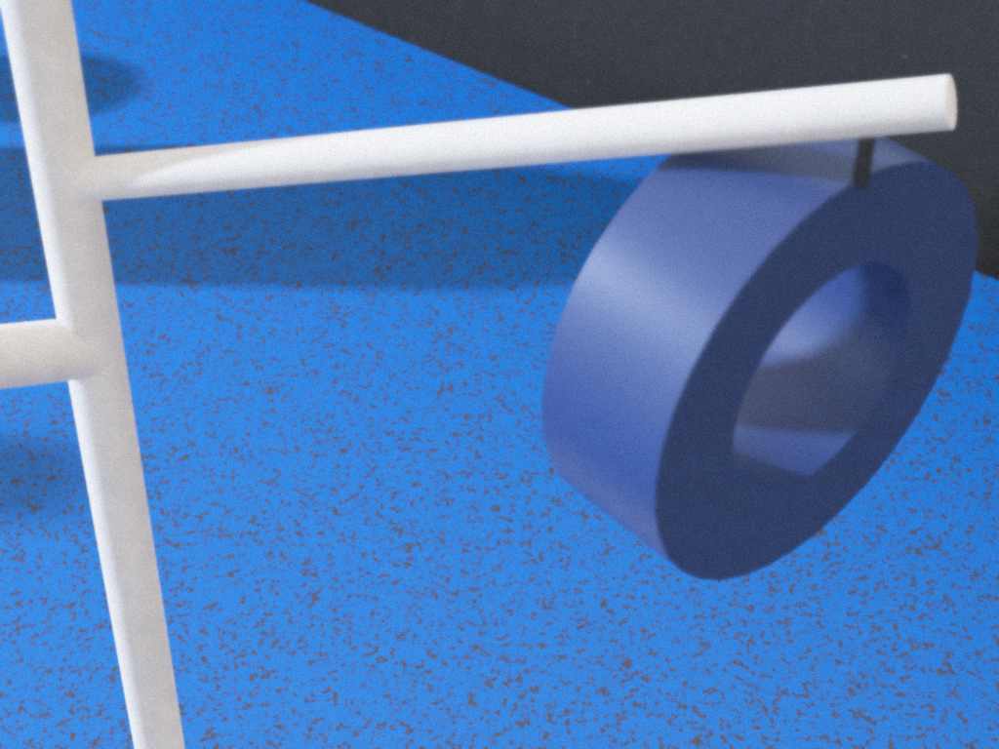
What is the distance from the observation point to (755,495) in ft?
0.735

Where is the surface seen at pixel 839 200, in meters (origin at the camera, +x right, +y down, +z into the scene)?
(0.038, -0.019, 0.202)

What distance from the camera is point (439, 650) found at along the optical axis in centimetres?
58.1

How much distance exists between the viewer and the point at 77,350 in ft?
0.836

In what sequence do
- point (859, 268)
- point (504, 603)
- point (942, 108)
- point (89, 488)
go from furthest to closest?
point (504, 603) → point (89, 488) → point (859, 268) → point (942, 108)

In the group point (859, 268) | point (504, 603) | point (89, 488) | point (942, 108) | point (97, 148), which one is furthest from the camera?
point (97, 148)

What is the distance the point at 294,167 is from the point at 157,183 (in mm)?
21

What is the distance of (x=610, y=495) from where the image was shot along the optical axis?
21.6 cm

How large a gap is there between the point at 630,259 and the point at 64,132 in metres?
0.078

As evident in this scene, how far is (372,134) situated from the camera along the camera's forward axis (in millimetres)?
221

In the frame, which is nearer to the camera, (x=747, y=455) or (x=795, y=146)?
(x=795, y=146)

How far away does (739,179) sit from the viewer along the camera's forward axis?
0.204 m

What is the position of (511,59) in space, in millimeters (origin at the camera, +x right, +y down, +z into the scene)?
(6, -158, 920)

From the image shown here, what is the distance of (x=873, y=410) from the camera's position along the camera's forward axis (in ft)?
0.769

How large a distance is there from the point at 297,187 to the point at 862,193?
0.594m

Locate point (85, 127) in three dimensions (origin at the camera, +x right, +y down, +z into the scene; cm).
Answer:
(-5.4, -3.2, 23.7)

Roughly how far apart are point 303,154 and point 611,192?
1.853 ft

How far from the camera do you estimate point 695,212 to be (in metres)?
0.204

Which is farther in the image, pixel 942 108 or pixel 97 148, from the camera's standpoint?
pixel 97 148

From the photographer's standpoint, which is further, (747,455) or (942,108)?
(747,455)

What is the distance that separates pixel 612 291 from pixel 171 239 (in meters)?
0.567

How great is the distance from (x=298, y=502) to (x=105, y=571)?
346mm

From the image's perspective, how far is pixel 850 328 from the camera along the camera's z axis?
0.236 m
